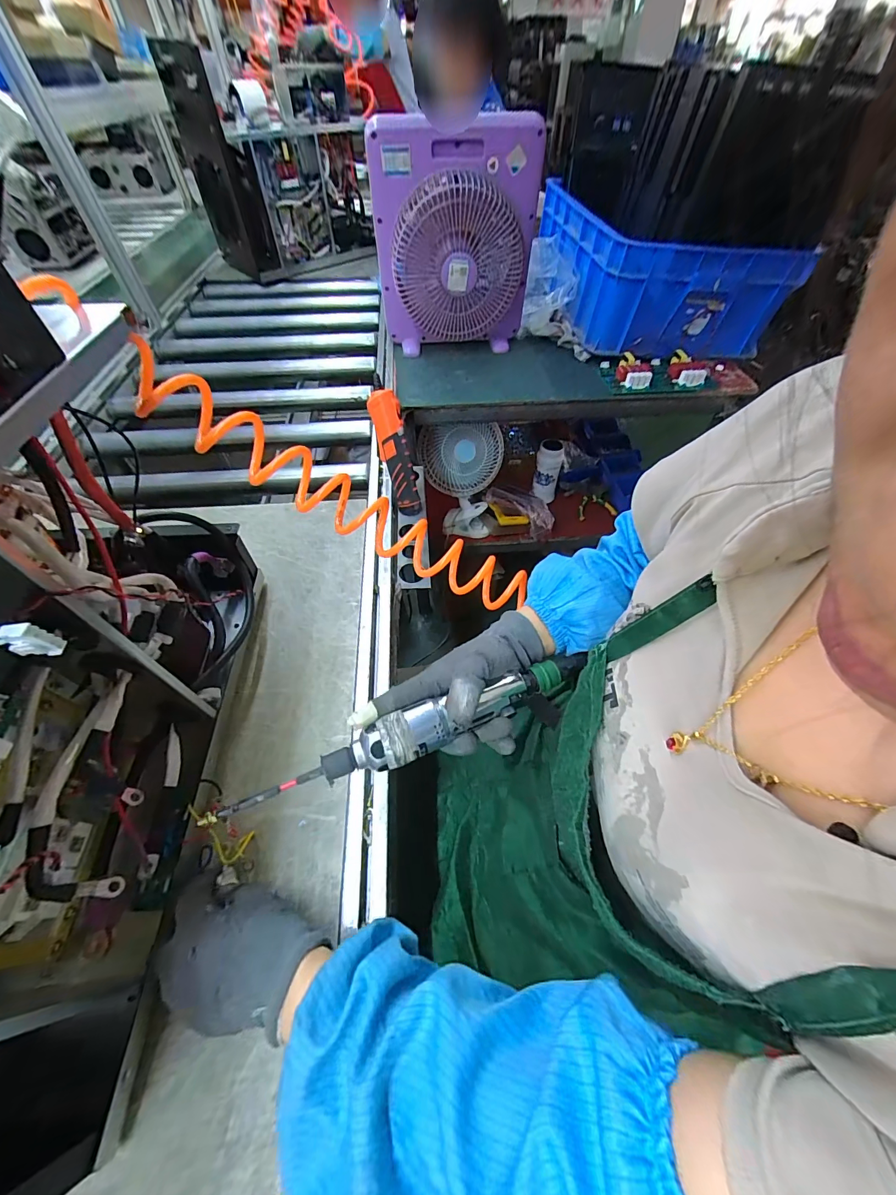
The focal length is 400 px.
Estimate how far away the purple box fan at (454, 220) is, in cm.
81.1
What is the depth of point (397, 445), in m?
0.63
